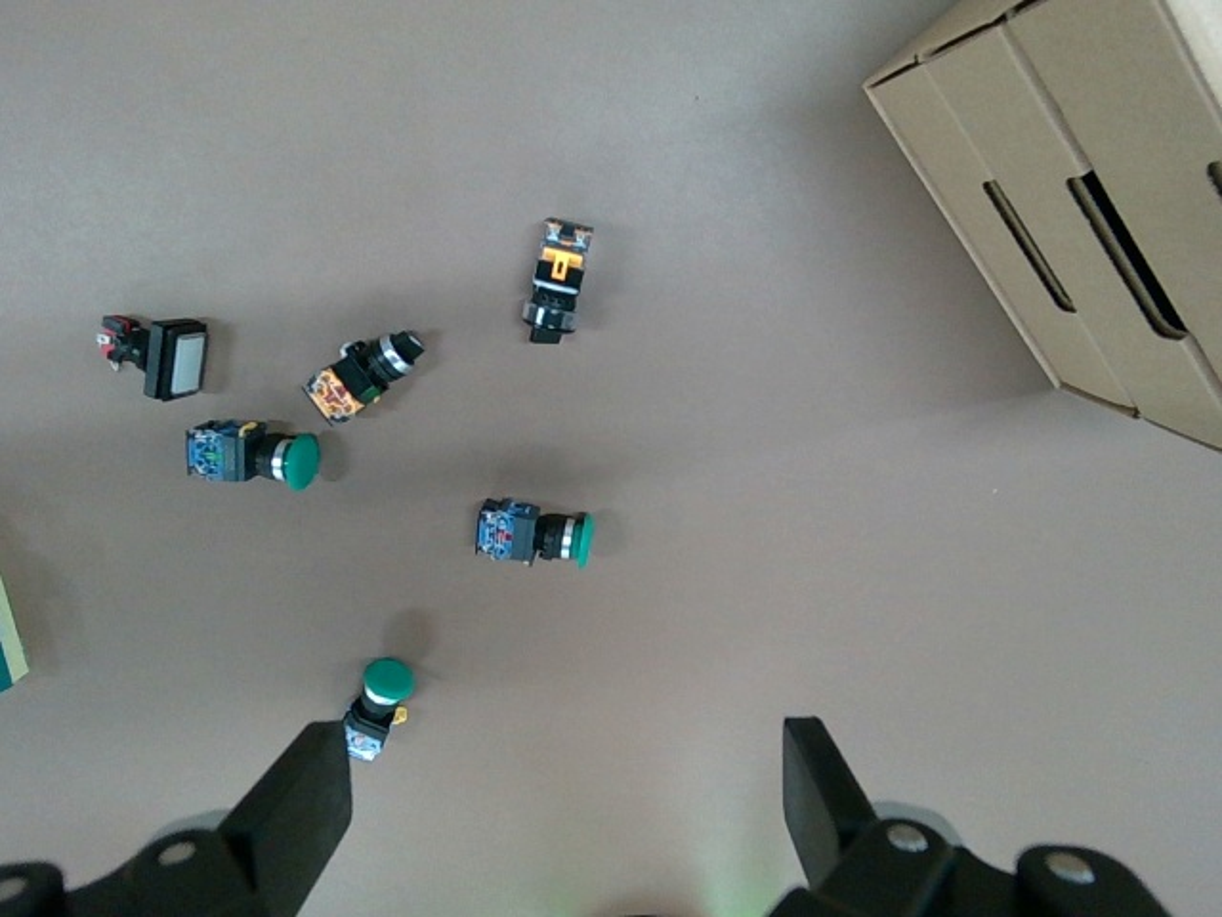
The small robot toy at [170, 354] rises 3.5 cm from the floor.
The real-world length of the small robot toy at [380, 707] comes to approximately 8.3 cm.
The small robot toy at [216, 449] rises 3.1 cm from the floor.
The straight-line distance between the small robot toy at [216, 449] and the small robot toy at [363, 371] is 11.5 cm.
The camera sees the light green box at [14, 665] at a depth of 55.9 cm.
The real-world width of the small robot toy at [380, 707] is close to 4.4 cm.
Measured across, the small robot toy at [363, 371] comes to 3.8 cm.
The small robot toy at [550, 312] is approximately 2.9 cm in width.
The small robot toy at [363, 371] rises 2.8 cm from the floor.
